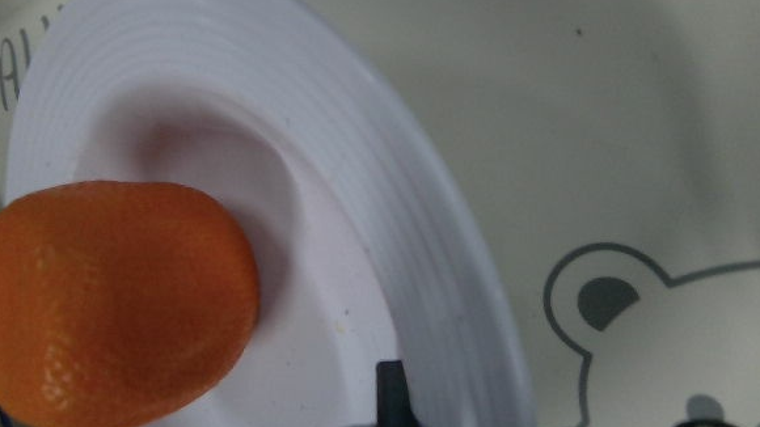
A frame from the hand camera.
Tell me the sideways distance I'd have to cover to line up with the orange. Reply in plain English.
About 7cm to the left.

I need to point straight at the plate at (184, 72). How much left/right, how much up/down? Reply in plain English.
6cm to the left and 8cm up to line up with the plate.

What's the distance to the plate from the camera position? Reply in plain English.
15cm from the camera.

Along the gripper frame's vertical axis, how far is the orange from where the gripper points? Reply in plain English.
I'd say 3cm up.

